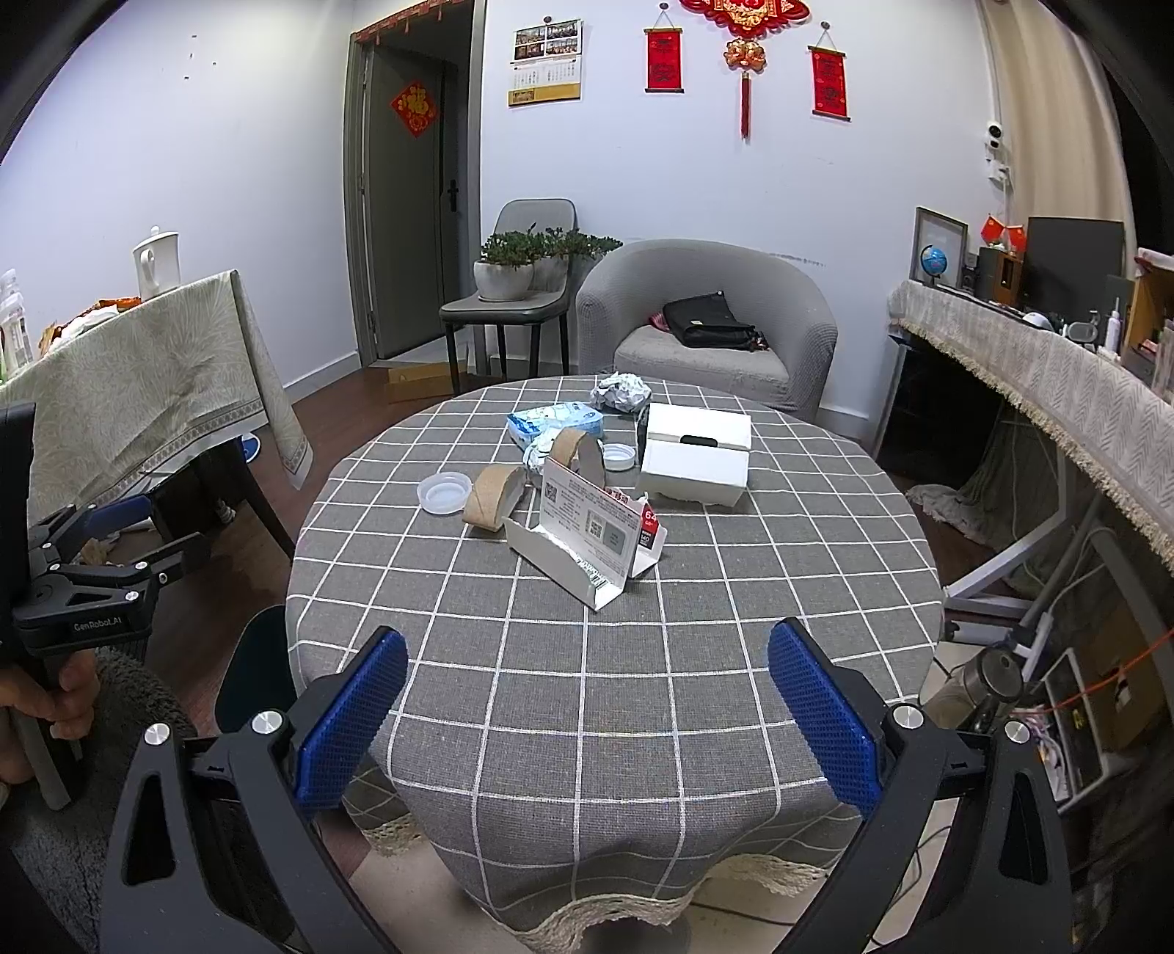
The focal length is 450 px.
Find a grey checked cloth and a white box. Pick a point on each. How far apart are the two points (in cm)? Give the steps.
Grey checked cloth: at (572, 753), depth ≈ 16.5 cm
White box: at (695, 452), depth ≈ 30.4 cm
Offset across the image ≈ 15.8 cm
Depth offset = 30.4 - 16.5 = 13.9 cm
Total distance = √(offset across the image² + depth offset²) = √(15.8² + 13.9²) = 21.0 cm
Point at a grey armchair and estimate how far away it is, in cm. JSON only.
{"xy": [629, 286], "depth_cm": 125.8}
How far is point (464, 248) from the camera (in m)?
2.760
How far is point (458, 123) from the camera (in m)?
2.161
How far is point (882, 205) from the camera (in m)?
1.131
